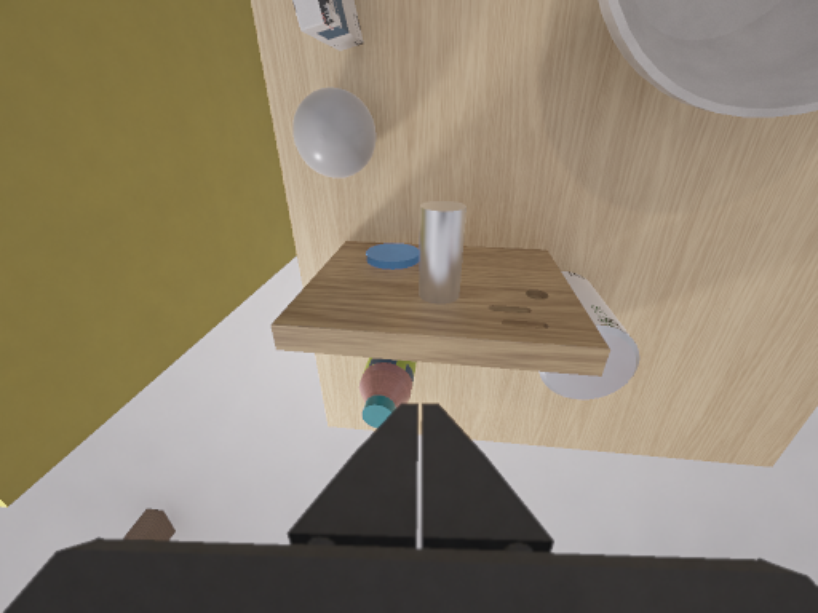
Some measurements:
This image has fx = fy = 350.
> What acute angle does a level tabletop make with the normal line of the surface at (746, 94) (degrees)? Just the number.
20
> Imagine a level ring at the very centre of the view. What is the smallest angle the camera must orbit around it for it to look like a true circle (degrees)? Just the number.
30
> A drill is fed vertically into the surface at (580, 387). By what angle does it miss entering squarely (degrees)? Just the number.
0
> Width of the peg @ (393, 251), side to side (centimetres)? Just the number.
5
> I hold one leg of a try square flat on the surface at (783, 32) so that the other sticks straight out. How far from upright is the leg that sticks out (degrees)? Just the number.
55
